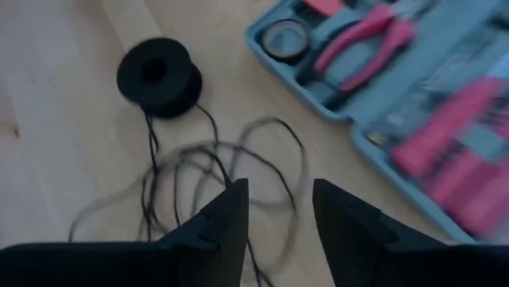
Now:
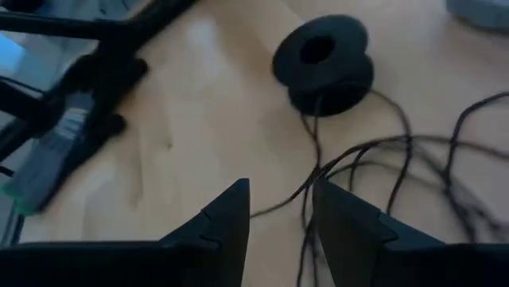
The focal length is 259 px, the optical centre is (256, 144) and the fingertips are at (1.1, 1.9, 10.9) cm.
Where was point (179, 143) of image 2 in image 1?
[27, 131]
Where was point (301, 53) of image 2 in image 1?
[141, 71]
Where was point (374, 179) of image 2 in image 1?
[191, 175]
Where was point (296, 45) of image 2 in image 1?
[137, 63]
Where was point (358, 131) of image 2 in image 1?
[185, 133]
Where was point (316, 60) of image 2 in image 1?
[154, 79]
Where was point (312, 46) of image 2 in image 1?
[150, 67]
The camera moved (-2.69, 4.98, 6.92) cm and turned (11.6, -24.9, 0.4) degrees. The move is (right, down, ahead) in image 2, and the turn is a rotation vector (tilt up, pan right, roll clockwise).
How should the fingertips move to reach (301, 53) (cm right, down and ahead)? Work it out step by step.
In image 1: (141, 71)
Lens distortion: small
With the camera's turn undone = (141, 71) rotated by (-11.6, 24.9, -0.4) degrees = (262, 130)
Disparity in y = 130 - 53 = 77 px
Pixels from centre = 130 - 144 = -14 px
Depth = (focal length * move down - pixels from centre * move ahead) / disparity = (259 * 4.98 - (-14) * 6.92) / 77 = (1289.82 - (-96.88)) / 77 = 1386.7 / 77 = 18.0 cm
Right of the camera = (x - centre x) * depth / focal length = (301 - 256) * 18.0 / 259 = 3.1 cm
Down from the camera = (y - centre y) * depth / focal length = (53 - 144) * 18.0 / 259 = -6.3 cm
Offset = (right, down, depth) - fingertips = (3.1, -6.3, 18.0) - (1.1, 1.9, 10.9) = (2.0, -8.2, 7.1) cm
Between the fingers? no
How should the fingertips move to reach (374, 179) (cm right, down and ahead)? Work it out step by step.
In image 1: (191, 175)
Lens distortion: small
With the camera's turn undone = (191, 175) rotated by (-11.6, 24.9, -0.4) degrees = (306, 230)
Disparity in x = 306 - 374 = -68 px
Pixels from centre = 306 - 256 = 50 px
Depth = (focal length * move right - pixels from centre * move ahead) / disparity = (259 * (-2.69) - 50 * 6.92) / (-68) = (-696.71 - 346) / (-68) = -1042.71 / (-68) = 15.3 cm
Right of the camera = (x - centre x) * depth / focal length = (374 - 256) * 15.3 / 259 = 7.0 cm
Down from the camera = (y - centre y) * depth / focal length = (179 - 144) * 15.3 / 259 = 2.1 cm
Offset = (right, down, depth) - fingertips = (7.0, 2.1, 15.3) - (1.1, 1.9, 10.9) = (5.9, 0.2, 4.4) cm
Between the fingers? no
